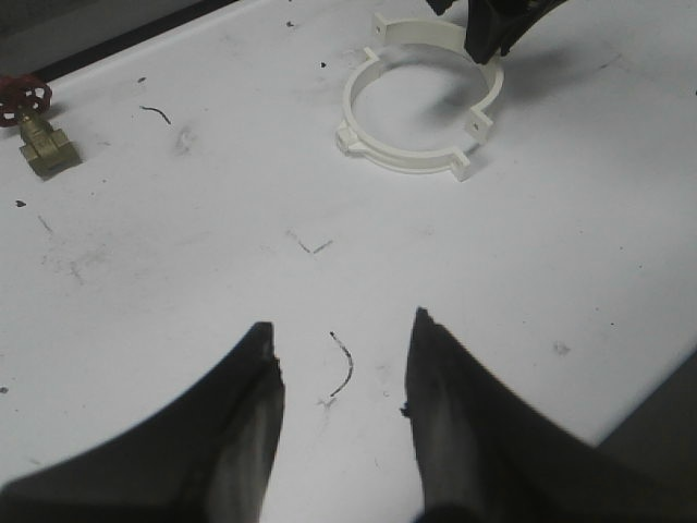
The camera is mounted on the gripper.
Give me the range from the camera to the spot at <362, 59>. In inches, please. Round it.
Roughly 19 inches from the viewpoint.
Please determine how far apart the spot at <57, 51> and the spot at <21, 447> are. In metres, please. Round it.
0.33 metres
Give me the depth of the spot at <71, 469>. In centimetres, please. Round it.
I'd say 7 centimetres.
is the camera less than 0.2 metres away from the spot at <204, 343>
No
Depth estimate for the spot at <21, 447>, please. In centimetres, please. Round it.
Around 32 centimetres.
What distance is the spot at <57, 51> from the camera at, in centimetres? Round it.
Somewhere near 47 centimetres.
